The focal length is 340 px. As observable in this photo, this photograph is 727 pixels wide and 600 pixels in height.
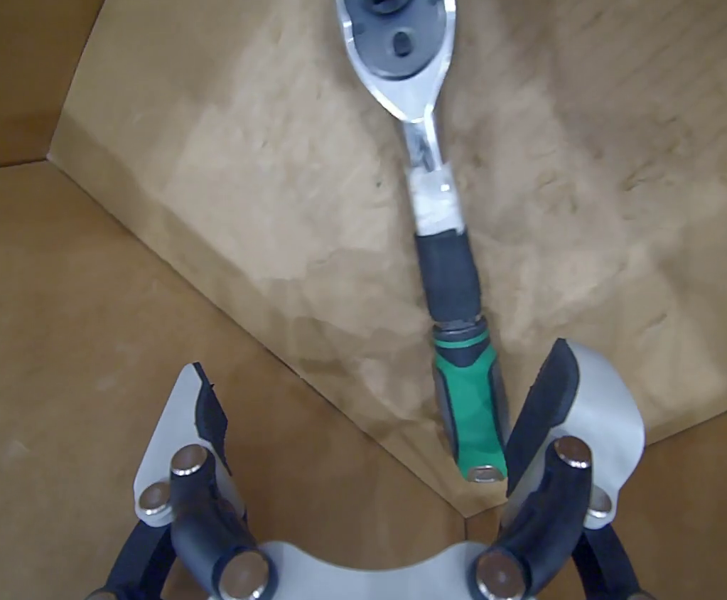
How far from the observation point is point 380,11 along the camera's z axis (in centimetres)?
9.3

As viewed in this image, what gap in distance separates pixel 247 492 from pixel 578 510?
114 mm

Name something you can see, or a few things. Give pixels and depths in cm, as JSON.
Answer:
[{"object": "ratchet wrench", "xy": [440, 267], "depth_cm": 12.1}]

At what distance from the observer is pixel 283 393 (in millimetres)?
166

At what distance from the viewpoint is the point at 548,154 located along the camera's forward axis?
11.1 centimetres

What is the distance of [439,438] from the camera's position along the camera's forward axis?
173 mm

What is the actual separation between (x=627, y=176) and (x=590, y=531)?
0.353 feet

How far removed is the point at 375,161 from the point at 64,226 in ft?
0.419

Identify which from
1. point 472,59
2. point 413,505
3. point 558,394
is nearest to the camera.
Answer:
point 558,394

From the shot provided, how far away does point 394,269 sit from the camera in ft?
0.464

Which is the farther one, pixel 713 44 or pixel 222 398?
pixel 222 398

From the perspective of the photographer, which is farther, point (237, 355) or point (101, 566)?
point (237, 355)

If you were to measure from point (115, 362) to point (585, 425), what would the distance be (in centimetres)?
15.1

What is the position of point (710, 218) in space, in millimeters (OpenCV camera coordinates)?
(118, -28, 106)

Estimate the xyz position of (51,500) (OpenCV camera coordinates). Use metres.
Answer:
(-0.088, 0.056, 0.092)

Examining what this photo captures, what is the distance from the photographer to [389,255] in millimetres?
140

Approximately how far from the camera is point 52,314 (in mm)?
122

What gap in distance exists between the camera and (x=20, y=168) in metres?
0.144
